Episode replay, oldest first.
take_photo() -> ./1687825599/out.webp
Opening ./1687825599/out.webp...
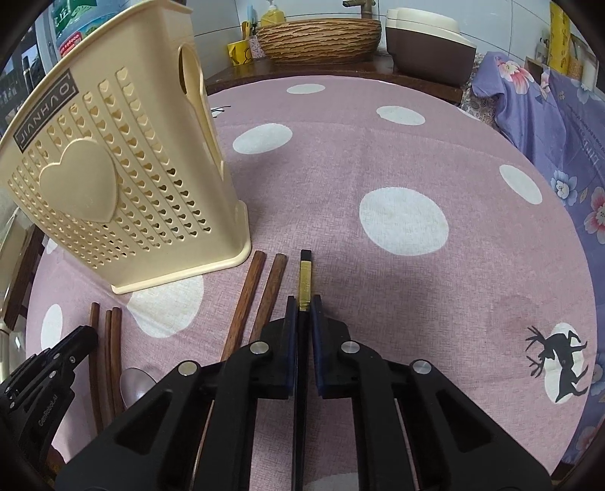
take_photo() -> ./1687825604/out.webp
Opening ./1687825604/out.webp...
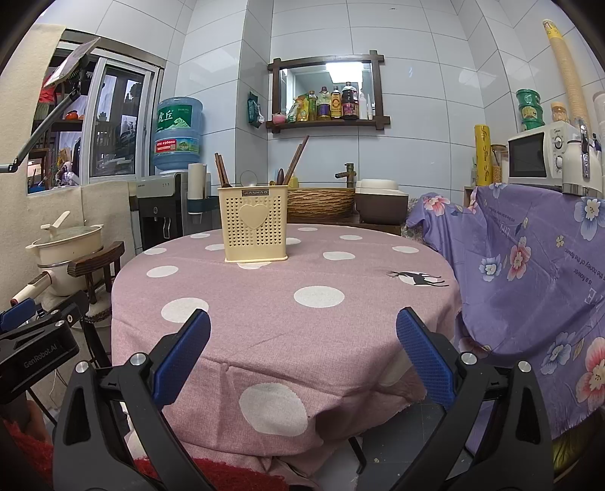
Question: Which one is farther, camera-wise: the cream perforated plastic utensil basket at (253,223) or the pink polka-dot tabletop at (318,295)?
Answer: the cream perforated plastic utensil basket

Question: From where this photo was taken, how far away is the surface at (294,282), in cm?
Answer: 36.9 cm

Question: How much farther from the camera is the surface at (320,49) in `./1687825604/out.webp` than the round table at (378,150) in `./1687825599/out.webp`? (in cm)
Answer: 96.1 cm

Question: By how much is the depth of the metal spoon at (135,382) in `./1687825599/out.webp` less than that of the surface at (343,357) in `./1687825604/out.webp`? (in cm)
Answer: 9.3 cm

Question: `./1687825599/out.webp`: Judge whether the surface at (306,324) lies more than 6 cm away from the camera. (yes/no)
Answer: yes

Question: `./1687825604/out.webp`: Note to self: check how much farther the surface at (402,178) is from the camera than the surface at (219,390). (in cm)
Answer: 110.3 cm

